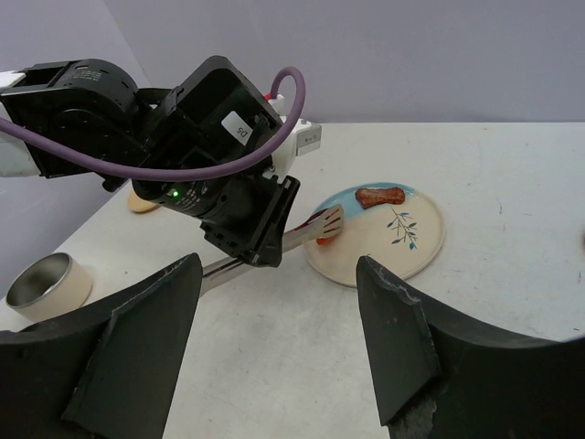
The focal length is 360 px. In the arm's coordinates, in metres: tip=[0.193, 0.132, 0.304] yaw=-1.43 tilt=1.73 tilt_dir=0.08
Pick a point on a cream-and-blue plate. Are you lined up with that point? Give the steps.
Cream-and-blue plate: at (411, 251)
Where the gripper would land if lowered vertically: below the image
Offset right in the image ≈ 0.091 m
Offset up in the image ≈ 0.243 m
Image right, in the arm's axes = (cos(yaw), sin(yaw)) = (cos(-1.43), sin(-1.43)) = (0.140, -0.990)
Image up, in the arm's axes = (-sin(yaw), cos(yaw)) = (0.990, 0.140)
Move = offset right × image right + offset up × image up = 0.091 × (0.140, -0.990) + 0.243 × (0.990, 0.140) = (0.253, -0.056) m
New position = tip + move = (0.193, 0.132) + (0.253, -0.056) = (0.446, 0.076) m
Length of the move = √(0.253² + (-0.056)²) = 0.259 m
Lined up (within 0.02 m)? 0.259 ≥ 0.02, so no
